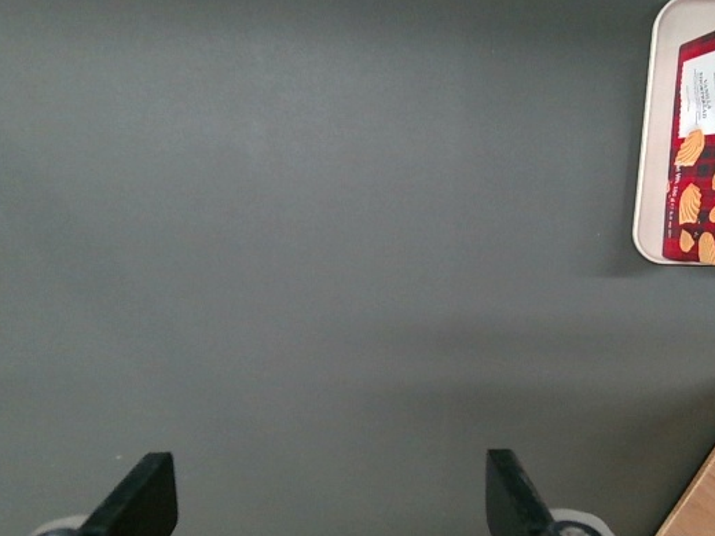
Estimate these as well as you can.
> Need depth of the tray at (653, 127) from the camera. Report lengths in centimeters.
54.0 cm
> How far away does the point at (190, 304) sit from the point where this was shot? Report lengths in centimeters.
59.3 cm
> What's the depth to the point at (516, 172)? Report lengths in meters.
0.554 m
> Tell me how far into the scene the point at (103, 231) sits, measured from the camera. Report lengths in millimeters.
586 mm
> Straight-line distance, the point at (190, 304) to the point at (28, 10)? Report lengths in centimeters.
34.1 cm
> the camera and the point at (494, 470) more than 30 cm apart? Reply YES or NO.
NO
